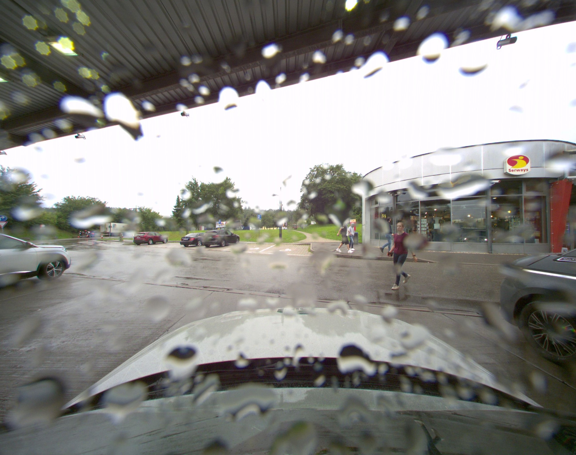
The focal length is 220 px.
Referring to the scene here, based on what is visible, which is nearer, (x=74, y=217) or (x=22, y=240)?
(x=22, y=240)

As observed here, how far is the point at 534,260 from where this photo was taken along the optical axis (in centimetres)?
261

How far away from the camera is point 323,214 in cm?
4450

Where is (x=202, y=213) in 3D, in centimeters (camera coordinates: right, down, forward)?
(-2274, -320, 5467)

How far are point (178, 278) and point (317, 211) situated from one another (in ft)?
150

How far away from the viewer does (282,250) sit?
1549 cm

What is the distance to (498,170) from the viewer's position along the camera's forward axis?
10542mm

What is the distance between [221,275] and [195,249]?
13.4m

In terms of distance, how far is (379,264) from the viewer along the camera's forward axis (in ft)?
28.8

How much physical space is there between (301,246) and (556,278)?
16070 mm

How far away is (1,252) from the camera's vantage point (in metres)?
5.50

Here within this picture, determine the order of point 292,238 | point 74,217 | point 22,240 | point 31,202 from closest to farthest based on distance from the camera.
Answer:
point 22,240, point 292,238, point 31,202, point 74,217

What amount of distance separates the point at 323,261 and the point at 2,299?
942 centimetres

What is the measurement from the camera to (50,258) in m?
6.63

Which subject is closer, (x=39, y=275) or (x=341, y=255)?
(x=39, y=275)

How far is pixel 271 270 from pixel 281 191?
16.6 metres

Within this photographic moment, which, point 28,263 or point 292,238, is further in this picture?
point 292,238

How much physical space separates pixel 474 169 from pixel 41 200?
227 feet

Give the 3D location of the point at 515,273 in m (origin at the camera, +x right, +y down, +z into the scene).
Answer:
(2.89, 0.60, 2.78)

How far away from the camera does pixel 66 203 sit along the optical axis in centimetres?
5719

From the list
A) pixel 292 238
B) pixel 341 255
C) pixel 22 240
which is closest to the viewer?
pixel 22 240

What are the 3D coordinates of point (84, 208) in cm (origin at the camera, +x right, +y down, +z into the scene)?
(-5454, -446, 5668)

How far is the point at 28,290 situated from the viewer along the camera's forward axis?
567 centimetres
